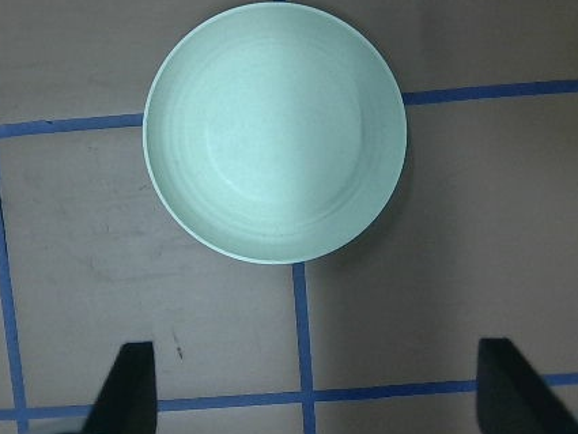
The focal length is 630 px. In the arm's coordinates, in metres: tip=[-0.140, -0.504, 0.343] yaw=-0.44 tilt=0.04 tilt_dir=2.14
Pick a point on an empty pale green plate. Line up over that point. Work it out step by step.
Empty pale green plate: at (275, 131)
Spot straight below the gripper: (296, 174)
Offset right in the image ≈ -0.017 m
Offset up in the image ≈ 0.035 m
Image right, in the arm's axes = (cos(yaw), sin(yaw)) = (cos(-0.44), sin(-0.44)) = (0.905, -0.426)
Image up, in the arm's axes = (-sin(yaw), cos(yaw)) = (0.426, 0.905)
Move = offset right × image right + offset up × image up = -0.017 × (0.905, -0.426) + 0.035 × (0.426, 0.905) = (0.000, 0.039) m
Goal = tip + move = (-0.140, -0.504) + (0.000, 0.039) = (-0.140, -0.465) m
Length of the move = √(0.000² + 0.039²) = 0.039 m
Already lined up (within 0.02 m)? 0.039 ≥ 0.02, so no
